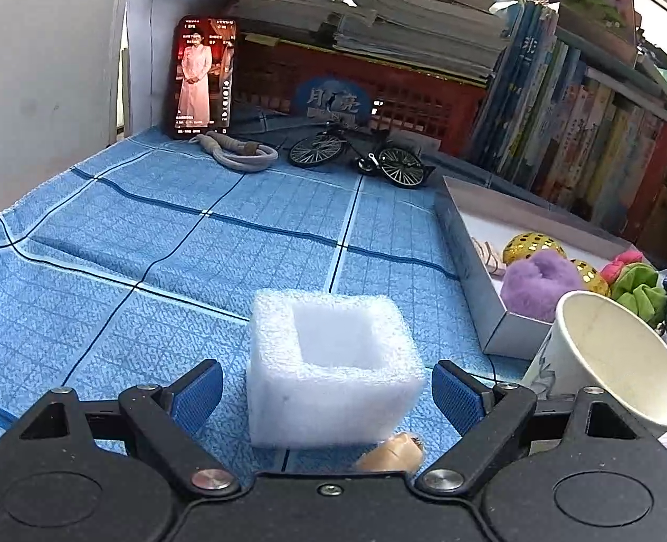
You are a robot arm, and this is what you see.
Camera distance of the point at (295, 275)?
The depth is 25.9 cm.

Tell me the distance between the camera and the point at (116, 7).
It's roughly 27.2 cm from the lens.

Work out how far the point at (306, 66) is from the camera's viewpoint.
It's about 47.3 cm away.

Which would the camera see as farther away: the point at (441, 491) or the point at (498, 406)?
The point at (498, 406).

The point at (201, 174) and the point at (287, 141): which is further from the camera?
Farther: the point at (287, 141)

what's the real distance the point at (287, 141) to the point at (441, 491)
I get 47.6 cm.

